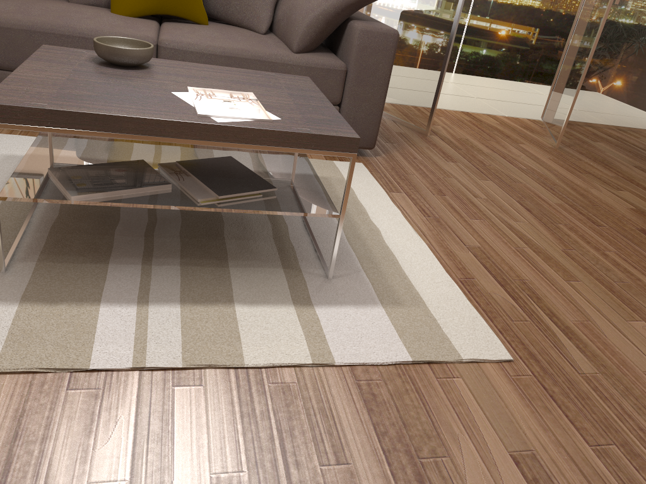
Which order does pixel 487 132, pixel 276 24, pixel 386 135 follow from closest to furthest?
pixel 276 24 → pixel 386 135 → pixel 487 132

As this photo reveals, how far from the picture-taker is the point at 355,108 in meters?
3.25

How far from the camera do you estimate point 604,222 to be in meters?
3.12

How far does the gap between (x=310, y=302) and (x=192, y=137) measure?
674 mm

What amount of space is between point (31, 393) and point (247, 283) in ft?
2.53

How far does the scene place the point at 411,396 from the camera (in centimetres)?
160

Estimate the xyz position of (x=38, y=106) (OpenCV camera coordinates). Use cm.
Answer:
(-81, -39, 159)

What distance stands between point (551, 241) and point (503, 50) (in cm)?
637

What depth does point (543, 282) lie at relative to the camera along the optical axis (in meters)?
2.37

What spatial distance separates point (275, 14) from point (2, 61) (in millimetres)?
1501

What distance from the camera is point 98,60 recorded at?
2.17 meters

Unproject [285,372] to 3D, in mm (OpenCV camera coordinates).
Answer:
(-108, 376, 1605)

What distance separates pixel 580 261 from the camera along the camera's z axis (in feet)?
8.59

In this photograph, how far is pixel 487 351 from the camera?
6.05 ft

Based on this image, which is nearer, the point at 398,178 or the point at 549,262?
the point at 549,262

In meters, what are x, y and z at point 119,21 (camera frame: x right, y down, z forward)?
(-1.08, -1.17, 2.97)

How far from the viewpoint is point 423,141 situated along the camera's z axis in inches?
157

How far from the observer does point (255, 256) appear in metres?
2.15

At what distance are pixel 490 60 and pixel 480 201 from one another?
6.04m

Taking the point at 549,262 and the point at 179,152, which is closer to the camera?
the point at 179,152

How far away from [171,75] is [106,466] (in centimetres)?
147

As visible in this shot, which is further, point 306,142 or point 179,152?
point 179,152

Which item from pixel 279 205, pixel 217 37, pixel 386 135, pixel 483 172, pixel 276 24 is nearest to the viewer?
pixel 279 205
